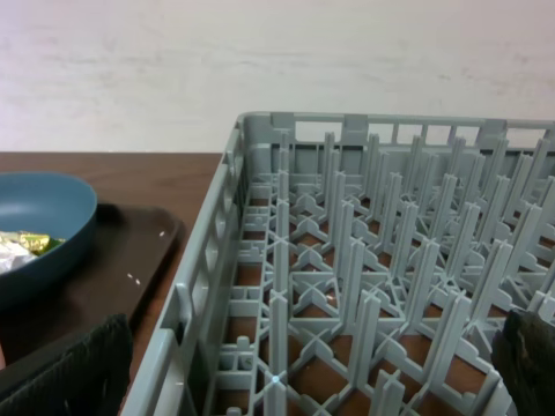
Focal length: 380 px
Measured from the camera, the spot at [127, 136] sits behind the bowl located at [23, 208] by 17.2 centimetres.
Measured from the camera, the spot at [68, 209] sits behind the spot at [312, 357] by 14.5 centimetres.
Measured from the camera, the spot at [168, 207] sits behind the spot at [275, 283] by 15.5 centimetres.
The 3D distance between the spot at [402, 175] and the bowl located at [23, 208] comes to 45.6 centimetres.
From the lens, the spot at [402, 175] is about 50.0 centimetres away.
